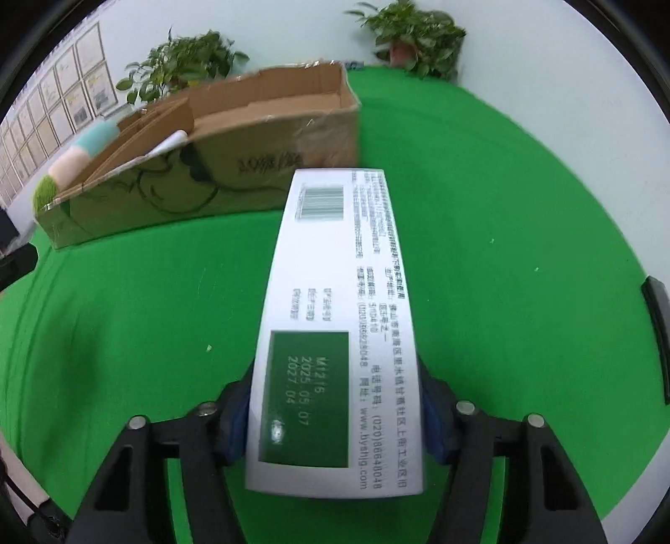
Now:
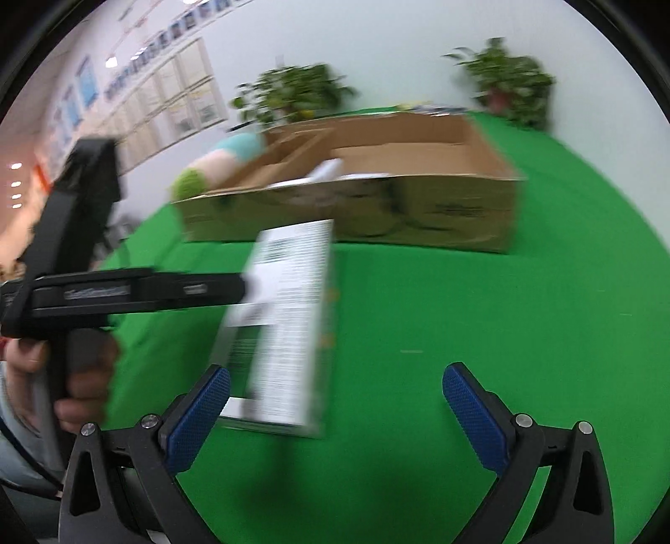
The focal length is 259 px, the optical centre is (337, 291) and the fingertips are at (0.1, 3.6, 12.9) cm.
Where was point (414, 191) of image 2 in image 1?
[214, 150]
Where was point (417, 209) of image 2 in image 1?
[224, 170]
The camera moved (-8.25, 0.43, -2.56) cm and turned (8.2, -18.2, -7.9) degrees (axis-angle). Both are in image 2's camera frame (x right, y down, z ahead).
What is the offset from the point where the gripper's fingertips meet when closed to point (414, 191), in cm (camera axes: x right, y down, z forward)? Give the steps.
Match in image 1: (214, 150)
Lens distortion: too large to triangulate
Depth ≈ 19.5 cm
Right of the camera ≈ 6.3 cm
Down from the camera ≈ -8.3 cm
From the fingertips = (right, down, depth) − fingertips = (6.3, -8.3, 19.5) − (0.1, 3.6, 12.9) = (6.2, -11.9, 6.6) cm
If I closed now, would that point be between the fingertips? no
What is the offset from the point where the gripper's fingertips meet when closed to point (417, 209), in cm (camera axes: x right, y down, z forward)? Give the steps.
Match in image 1: (224, 170)
Lens distortion: too large to triangulate
Depth ≈ 20.6 cm
Right of the camera ≈ 6.8 cm
Down from the camera ≈ -7.0 cm
From the fingertips = (right, down, depth) − fingertips = (6.8, -7.0, 20.6) − (0.1, 3.6, 12.9) = (6.7, -10.6, 7.7) cm
If I closed now, would that point be between the fingertips? no
